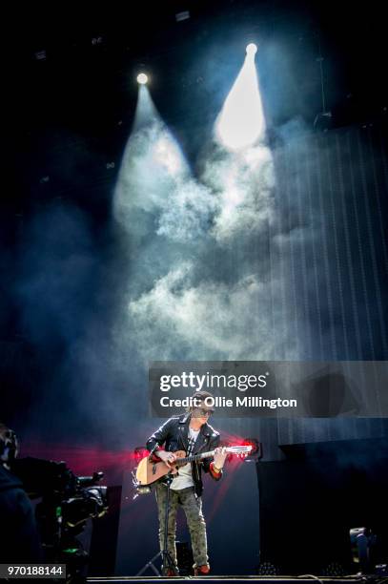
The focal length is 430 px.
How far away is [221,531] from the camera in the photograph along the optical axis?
5598mm

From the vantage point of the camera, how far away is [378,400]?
561 centimetres

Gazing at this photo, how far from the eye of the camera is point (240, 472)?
5.78m

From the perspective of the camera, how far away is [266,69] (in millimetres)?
6324

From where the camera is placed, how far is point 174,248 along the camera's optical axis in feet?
24.9

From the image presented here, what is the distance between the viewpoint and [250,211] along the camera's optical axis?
23.7 ft

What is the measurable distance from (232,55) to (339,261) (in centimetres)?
336

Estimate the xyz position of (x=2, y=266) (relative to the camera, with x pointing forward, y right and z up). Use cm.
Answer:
(794, -355, 47)

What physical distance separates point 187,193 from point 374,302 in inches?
142

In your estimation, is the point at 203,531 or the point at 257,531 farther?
the point at 257,531

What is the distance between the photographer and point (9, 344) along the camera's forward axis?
25.0ft

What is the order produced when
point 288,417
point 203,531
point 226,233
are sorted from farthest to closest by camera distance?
point 226,233 → point 288,417 → point 203,531

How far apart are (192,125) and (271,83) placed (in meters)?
1.52

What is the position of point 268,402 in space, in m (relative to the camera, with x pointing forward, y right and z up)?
(6.08, 1.05, -1.56)

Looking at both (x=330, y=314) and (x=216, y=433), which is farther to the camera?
(x=330, y=314)

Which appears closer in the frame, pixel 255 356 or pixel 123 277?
pixel 255 356

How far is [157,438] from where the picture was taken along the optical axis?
13.8 feet

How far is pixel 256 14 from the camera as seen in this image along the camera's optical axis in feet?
17.9

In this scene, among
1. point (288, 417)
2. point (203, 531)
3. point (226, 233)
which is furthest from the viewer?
point (226, 233)

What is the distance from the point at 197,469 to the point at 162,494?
394mm

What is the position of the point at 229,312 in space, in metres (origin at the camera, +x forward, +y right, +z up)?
(6.89, 0.57, -0.33)

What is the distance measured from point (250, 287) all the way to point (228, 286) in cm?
38

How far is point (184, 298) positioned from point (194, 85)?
3.36m
